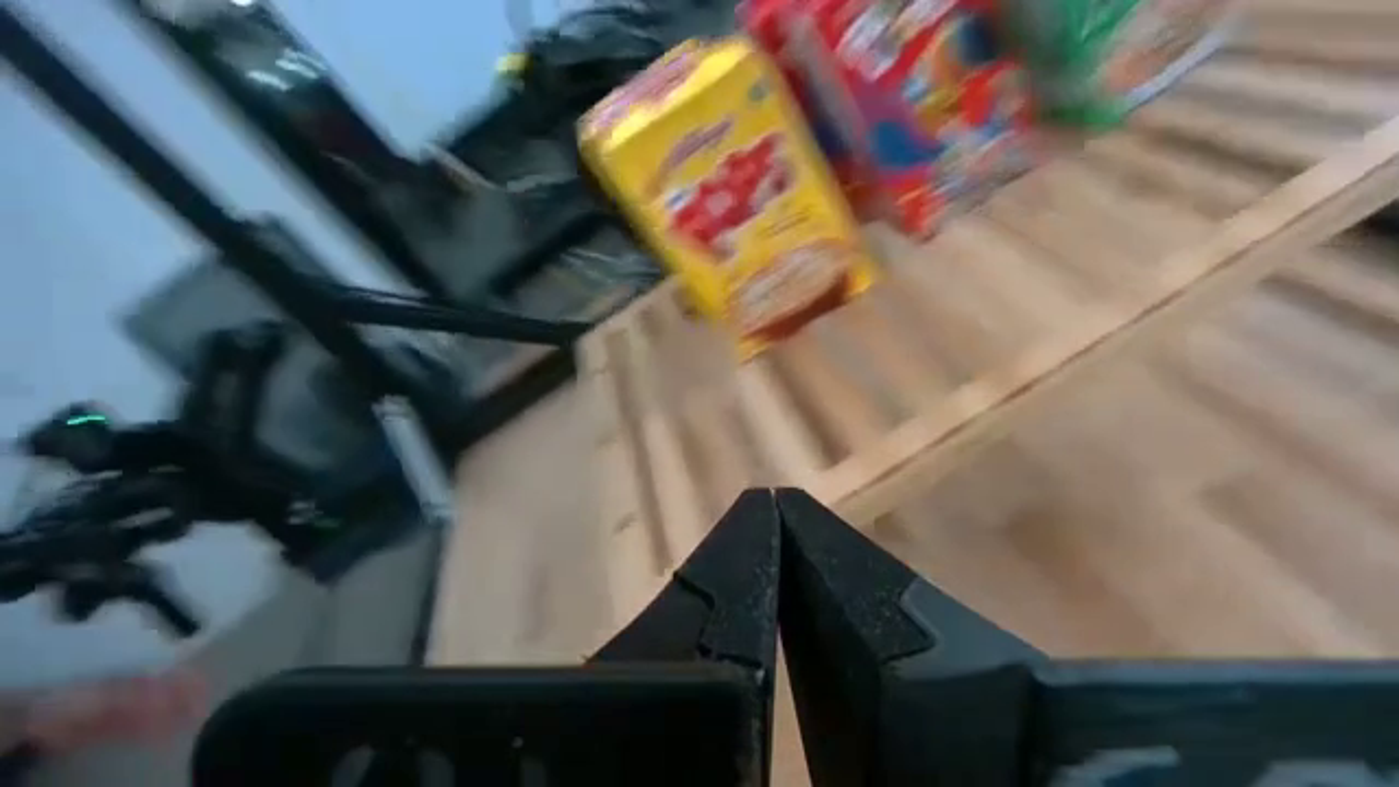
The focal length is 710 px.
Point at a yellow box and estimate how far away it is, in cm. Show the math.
Location: (702, 154)
Edges: (653, 249), (811, 139)
Size in the image = √((811 - 653)² + (249 - 139)²) = 193 px
Actual size ≈ 8.1 cm
Depth = focal length × actual size / size in the image = 710 × 8.1 / 193 = 29.8 cm
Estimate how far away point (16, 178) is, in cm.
168.9
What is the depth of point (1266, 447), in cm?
35.8
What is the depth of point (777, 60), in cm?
32.5
